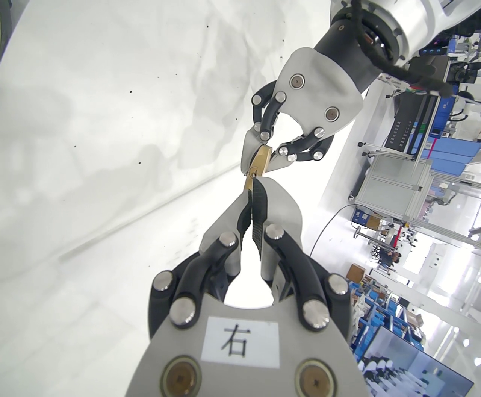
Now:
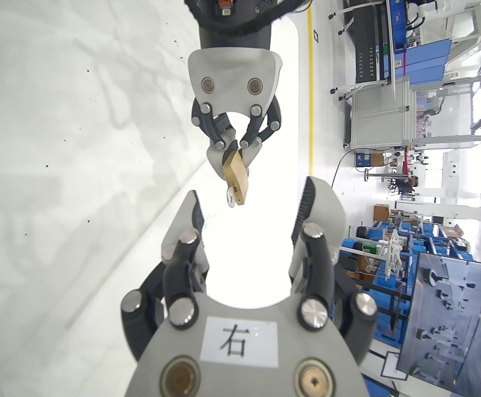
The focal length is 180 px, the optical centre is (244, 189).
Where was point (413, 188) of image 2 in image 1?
[393, 264]
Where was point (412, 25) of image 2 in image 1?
[451, 117]
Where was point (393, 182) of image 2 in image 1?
[377, 250]
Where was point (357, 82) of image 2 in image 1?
[385, 146]
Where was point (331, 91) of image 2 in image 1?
[359, 144]
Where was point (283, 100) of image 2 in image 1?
[336, 133]
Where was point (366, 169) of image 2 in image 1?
[359, 227]
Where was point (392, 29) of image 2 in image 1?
[436, 114]
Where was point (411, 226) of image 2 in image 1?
[378, 298]
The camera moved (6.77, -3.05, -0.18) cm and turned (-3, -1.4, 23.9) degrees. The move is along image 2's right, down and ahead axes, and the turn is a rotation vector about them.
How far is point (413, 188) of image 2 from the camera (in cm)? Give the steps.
In image 1: (393, 264)
Lens distortion: too large to triangulate
Estimated depth ≈ 580.0 cm
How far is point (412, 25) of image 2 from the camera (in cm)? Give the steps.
In image 1: (451, 117)
Lens distortion: too large to triangulate
Estimated depth ≈ 255.1 cm
